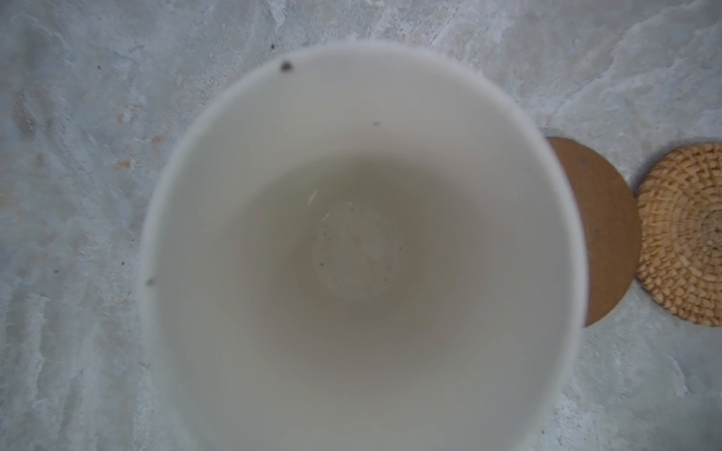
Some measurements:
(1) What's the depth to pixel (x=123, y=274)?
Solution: 164 millimeters.
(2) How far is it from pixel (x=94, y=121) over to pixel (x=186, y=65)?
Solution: 69 millimeters.
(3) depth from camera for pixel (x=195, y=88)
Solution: 166 millimeters.
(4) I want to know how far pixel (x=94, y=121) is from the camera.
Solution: 166 millimeters.
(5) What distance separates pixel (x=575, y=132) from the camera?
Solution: 164 millimeters.
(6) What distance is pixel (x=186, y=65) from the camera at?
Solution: 166 millimeters.
